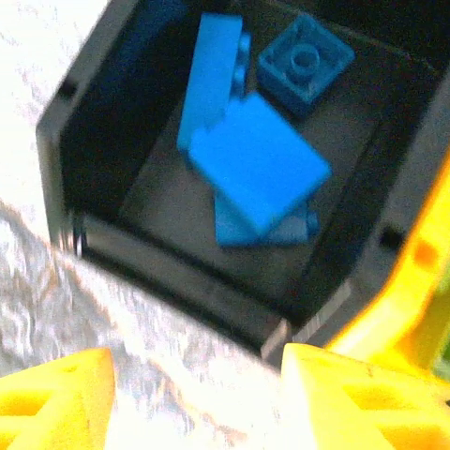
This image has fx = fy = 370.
Q: Seen from the wrist camera, if the blue plastic brick seen at 304,60 were carried over to a box held by the gripper, which way would the blue plastic brick seen at 304,60 move, left or right?
A: Left
Q: Trimming the picture from its left side, which would disappear sooner: the blue lego seen at 221,56 or the blue plastic brick seen at 304,60?
A: The blue lego
